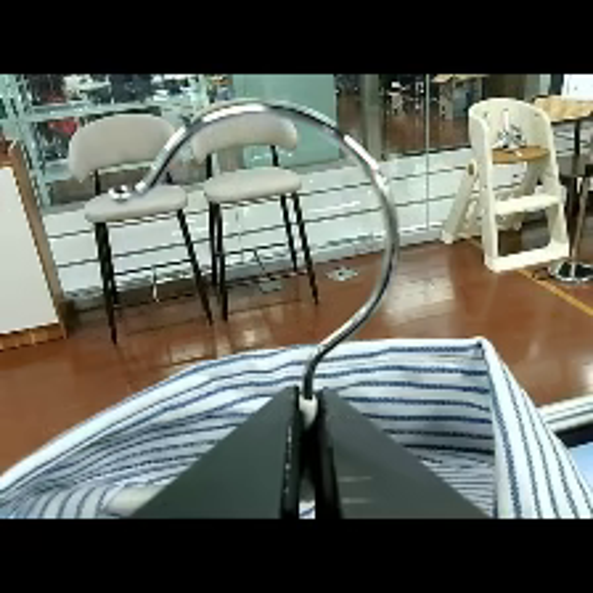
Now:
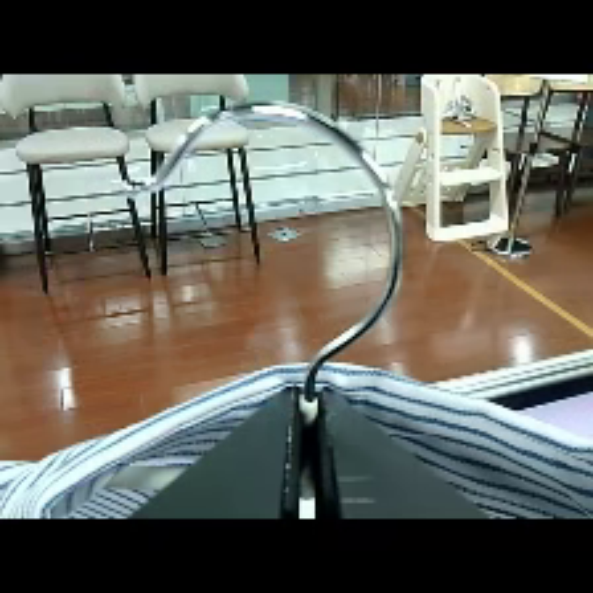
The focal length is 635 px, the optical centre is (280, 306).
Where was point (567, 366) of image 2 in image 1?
out of view
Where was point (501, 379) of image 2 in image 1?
[569, 408]
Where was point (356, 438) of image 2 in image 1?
on the gripper
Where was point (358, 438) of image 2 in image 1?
on the gripper
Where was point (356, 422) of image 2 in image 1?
on the gripper
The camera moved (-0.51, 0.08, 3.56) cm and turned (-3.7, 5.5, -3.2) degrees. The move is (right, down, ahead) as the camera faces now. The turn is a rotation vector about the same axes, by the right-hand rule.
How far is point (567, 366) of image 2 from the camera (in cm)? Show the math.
In image 1: out of view, so can't triangulate
Depth ≈ 113.9 cm
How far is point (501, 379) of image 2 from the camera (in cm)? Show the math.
In image 1: (569, 408)
Lens distortion: small
With the camera's turn undone = (569, 408) rotated by (3.7, -5.5, 3.2) degrees = (492, 377)
Disparity in x = 492 - 501 = -9 px, too small to triangulate
Depth ≈ 110.6 cm
